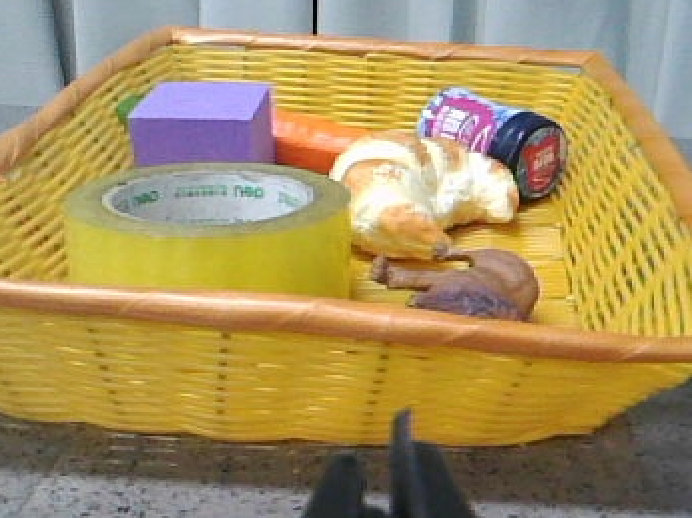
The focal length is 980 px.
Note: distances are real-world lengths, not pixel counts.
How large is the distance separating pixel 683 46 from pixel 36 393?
57.0 cm

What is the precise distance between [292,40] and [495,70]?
12.8cm

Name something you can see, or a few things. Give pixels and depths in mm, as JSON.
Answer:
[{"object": "yellow basket", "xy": [276, 367], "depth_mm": 286}, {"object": "tape", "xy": [208, 226], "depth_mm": 346}, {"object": "purple block", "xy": [198, 124], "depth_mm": 468}]

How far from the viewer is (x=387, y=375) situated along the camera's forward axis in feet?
0.941

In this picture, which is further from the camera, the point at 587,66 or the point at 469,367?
the point at 587,66

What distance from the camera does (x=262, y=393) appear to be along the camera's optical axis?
0.970 feet

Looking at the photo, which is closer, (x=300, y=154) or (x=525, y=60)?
(x=300, y=154)

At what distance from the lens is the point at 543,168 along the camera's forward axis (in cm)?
52.3

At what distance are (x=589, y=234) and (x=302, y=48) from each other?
24.4 centimetres

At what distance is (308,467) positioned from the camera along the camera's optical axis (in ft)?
1.024

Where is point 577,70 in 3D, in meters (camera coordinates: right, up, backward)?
(0.143, 0.116, -0.605)

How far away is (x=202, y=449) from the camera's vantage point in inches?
12.59

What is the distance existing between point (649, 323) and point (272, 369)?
5.11 inches

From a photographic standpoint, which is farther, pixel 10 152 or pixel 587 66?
pixel 587 66

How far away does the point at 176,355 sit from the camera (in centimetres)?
28.6

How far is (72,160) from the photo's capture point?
18.86 inches

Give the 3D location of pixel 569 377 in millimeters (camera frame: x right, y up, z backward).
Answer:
(65, -35, -284)

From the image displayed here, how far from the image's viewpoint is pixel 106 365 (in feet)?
0.962
